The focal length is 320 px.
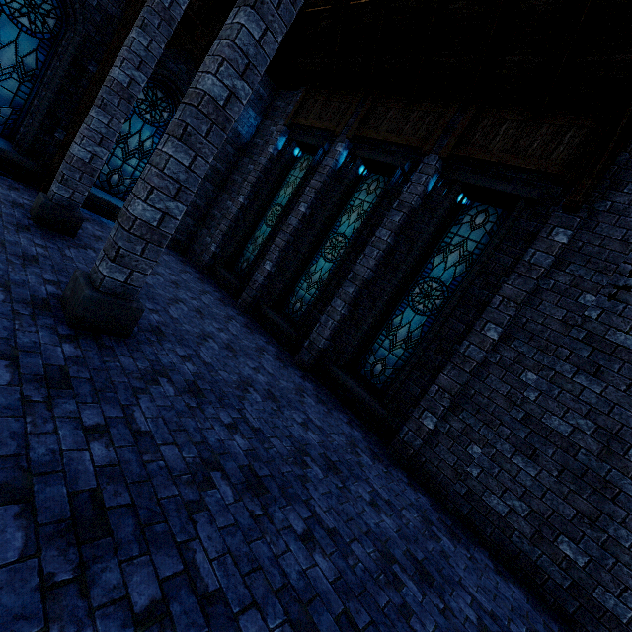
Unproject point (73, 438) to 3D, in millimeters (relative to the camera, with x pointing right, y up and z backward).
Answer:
(-1909, -968, -2488)

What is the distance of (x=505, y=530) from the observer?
4.80 metres

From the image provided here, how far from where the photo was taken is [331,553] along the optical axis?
116 inches

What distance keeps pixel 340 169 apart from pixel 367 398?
6410mm

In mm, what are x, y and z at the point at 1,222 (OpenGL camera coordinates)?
(-5307, 1575, -5332)

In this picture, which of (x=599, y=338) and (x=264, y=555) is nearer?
(x=264, y=555)

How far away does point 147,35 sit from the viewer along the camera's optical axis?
5.94m

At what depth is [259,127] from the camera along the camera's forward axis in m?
11.6

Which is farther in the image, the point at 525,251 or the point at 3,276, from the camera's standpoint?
the point at 525,251

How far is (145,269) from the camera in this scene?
13.3 ft

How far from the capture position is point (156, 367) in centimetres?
408

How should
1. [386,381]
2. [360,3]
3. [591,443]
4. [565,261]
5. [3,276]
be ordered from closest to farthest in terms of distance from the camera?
[3,276]
[591,443]
[565,261]
[386,381]
[360,3]

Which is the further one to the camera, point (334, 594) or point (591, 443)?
point (591, 443)

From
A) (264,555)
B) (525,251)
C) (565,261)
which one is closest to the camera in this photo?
(264,555)

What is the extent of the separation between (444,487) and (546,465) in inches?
62.0

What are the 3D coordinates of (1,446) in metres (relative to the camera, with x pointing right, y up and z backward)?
(-2.12, -0.88, -2.13)

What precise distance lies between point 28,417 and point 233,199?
33.6 ft

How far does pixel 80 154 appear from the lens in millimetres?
6145

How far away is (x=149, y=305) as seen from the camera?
5.80 meters

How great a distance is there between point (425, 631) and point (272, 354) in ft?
17.7

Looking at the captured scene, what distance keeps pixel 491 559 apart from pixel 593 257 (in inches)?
193

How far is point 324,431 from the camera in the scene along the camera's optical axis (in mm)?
5277

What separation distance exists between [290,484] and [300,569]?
95 centimetres
